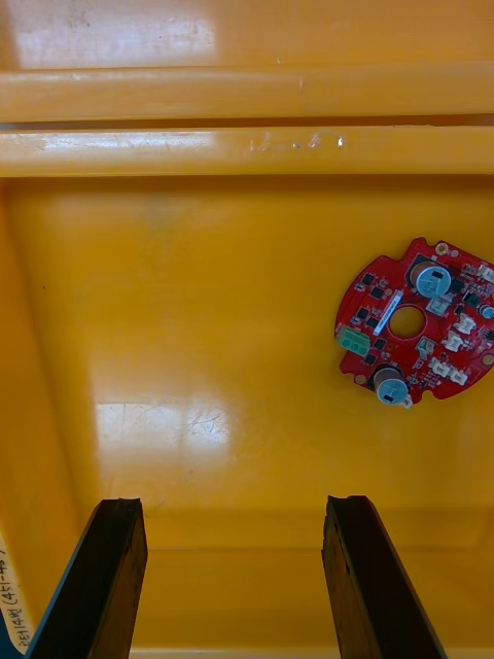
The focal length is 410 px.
> Quick one: depth of the spot at pixel (31, 576)?
It's about 23.1 centimetres away.
> How far does the camera sit from the spot at pixel (167, 434)?
Depth: 26.1 centimetres.
> Which of the spot at pixel (103, 65) and the spot at pixel (338, 469) is at the front, depth-wise?
Pretty sure it's the spot at pixel (103, 65).
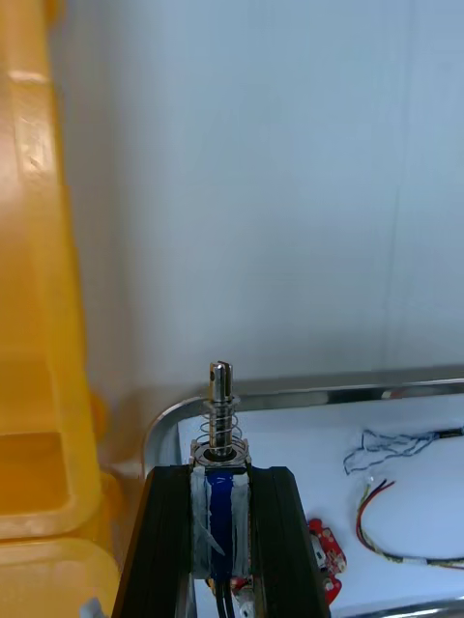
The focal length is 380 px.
> Quick one: depth of the spot at pixel (281, 110)?
It's about 22.4 centimetres away.
> How far does the camera sit from the metal tray at (310, 390)?
Depth: 25.3 centimetres.
> Which of the spot at pixel (378, 195) and the spot at pixel (316, 543) is at the front, depth-wise?
Pretty sure it's the spot at pixel (378, 195).
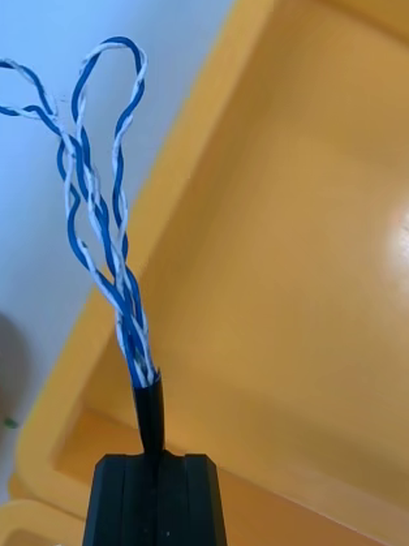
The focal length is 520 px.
> Quick one: depth of the yellow bin at (313, 299)?
It's about 30.5 centimetres away.
> How far does the camera sit from the spot at pixel (216, 447)?
Depth: 31.5 centimetres.
